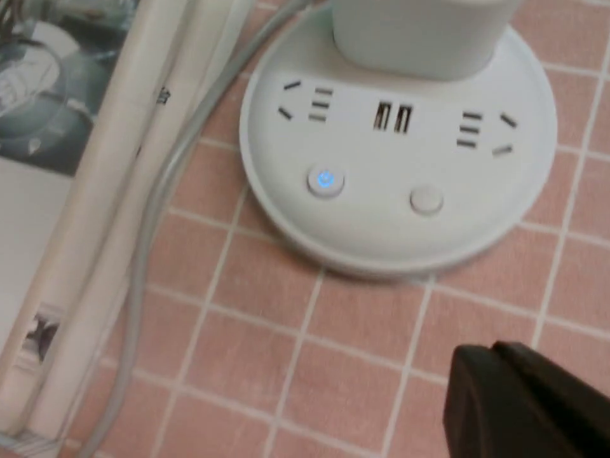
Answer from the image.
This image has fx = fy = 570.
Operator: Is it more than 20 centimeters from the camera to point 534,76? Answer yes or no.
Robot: Yes
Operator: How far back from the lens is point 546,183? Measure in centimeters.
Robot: It's 27.8 centimeters away.
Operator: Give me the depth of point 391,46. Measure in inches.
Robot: 9.4 inches or so.
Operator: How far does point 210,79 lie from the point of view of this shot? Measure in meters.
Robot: Looks like 0.291 meters.
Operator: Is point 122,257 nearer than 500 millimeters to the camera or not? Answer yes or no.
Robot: Yes
